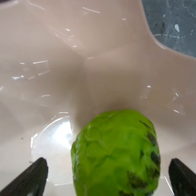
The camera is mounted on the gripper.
<question>You're looking through the wrist camera. How would you move to aim straight at the bumpy green fruit at x=116, y=158?
A) 0.5 cm right, then 2.1 cm down
B) 0.5 cm right, then 2.1 cm up</question>
<answer>B</answer>
<question>Give me the depth of the bumpy green fruit at x=116, y=158.
A) 14.5 cm
B) 7.4 cm</question>
<answer>B</answer>
